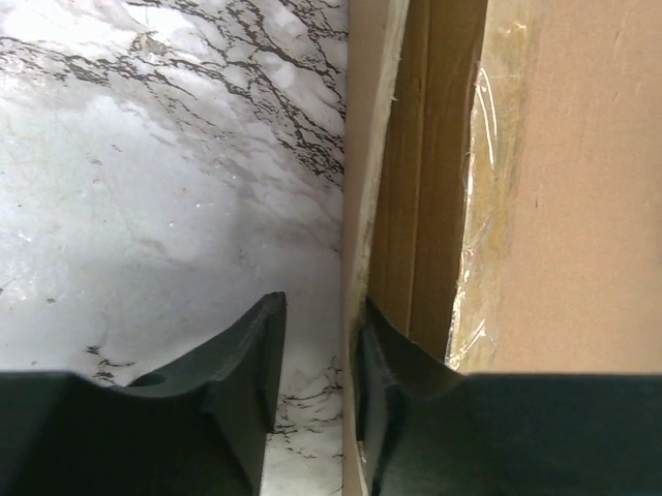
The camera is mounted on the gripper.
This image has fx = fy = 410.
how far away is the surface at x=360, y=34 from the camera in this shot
13.6cm.

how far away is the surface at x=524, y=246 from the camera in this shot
21.7cm.

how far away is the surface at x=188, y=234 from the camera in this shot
13.5cm.

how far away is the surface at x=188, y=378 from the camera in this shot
7.4cm.

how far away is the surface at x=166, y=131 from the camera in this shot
12.3cm.

